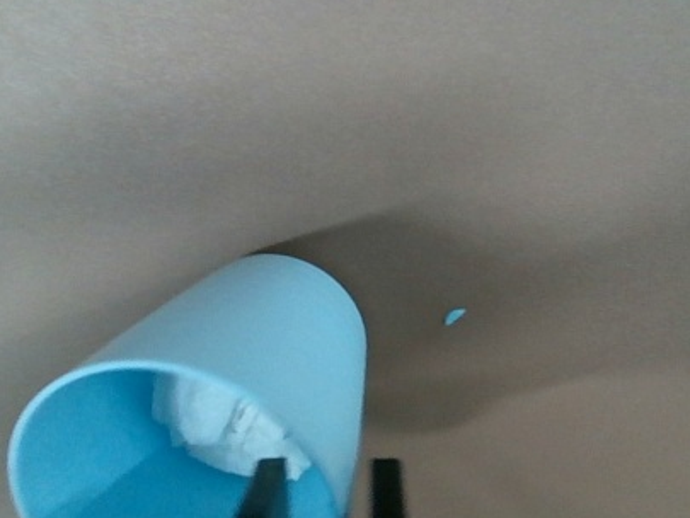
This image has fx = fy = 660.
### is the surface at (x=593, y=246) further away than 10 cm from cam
yes

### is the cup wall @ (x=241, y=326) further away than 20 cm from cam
no

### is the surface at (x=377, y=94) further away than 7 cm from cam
yes

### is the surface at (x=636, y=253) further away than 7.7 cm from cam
yes

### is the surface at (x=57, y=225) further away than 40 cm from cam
no

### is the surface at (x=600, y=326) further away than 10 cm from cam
yes

